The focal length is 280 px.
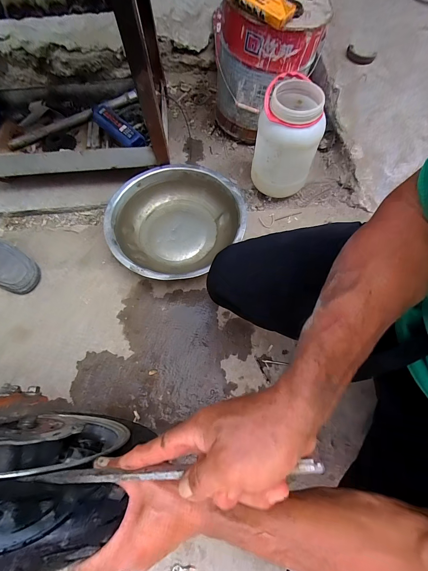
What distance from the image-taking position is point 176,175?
32.07 inches

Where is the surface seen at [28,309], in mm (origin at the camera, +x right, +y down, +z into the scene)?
(-502, 66, 748)

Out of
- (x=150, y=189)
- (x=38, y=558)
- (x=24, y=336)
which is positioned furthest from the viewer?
(x=150, y=189)

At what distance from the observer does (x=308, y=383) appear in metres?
0.208

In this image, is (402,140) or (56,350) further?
(402,140)

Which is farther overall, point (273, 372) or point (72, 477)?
point (273, 372)

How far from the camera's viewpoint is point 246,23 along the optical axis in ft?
2.201

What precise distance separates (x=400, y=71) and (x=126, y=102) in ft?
3.042

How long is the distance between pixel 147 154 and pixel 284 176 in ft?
1.303

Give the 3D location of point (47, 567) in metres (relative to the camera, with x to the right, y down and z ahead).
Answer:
(-0.133, 0.225, 0.221)

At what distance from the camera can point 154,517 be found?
26.7 cm

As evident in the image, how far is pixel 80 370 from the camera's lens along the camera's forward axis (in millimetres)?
686

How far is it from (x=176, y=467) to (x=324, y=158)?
99.4 cm

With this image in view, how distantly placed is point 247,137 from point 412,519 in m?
0.991

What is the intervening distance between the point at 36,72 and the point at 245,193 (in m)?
0.933

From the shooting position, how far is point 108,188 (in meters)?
0.894

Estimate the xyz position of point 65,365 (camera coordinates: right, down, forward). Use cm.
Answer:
(-37.1, 20.0, 69.1)

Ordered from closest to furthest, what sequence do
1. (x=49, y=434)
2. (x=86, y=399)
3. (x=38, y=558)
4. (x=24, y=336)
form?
(x=38, y=558) → (x=49, y=434) → (x=86, y=399) → (x=24, y=336)

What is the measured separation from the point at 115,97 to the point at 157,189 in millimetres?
386

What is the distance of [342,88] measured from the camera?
3.083 ft

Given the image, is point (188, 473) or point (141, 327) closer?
point (188, 473)

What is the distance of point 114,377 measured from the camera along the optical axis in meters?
0.673

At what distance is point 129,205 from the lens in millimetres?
808
